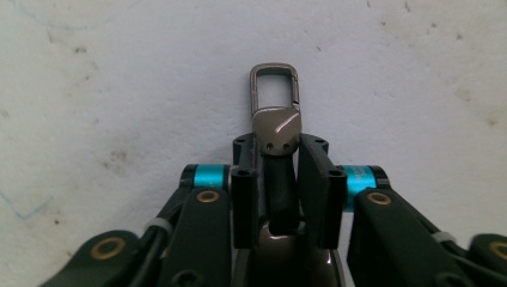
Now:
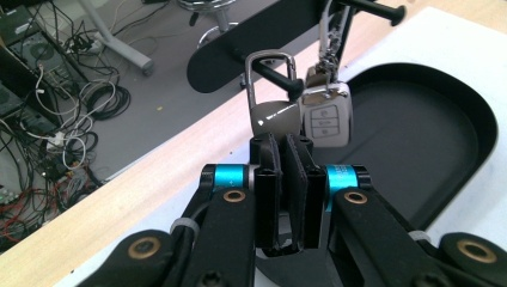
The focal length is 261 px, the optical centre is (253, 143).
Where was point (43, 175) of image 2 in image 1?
out of view
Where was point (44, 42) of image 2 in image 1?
out of view
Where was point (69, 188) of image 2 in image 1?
out of view
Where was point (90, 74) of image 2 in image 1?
out of view
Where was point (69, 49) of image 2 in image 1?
out of view
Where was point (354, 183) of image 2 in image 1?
on the gripper
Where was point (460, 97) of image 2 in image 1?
out of view
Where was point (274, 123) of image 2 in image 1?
moved
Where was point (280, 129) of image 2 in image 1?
moved
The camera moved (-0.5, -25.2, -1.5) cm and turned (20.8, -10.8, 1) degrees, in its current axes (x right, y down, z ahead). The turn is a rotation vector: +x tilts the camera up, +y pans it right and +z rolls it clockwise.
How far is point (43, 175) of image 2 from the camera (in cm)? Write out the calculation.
Match in image 1: out of view, so can't triangulate
Estimated depth ~ 110.1 cm
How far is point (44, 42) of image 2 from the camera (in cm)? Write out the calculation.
Match in image 1: out of view, so can't triangulate
Estimated depth ~ 113.6 cm
